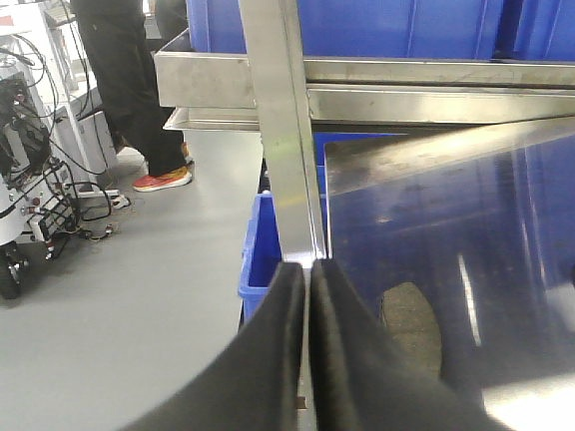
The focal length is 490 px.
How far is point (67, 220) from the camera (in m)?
2.198
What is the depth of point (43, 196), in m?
2.038
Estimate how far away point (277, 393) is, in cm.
6.7
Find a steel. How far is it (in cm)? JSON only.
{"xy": [335, 104], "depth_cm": 61.9}
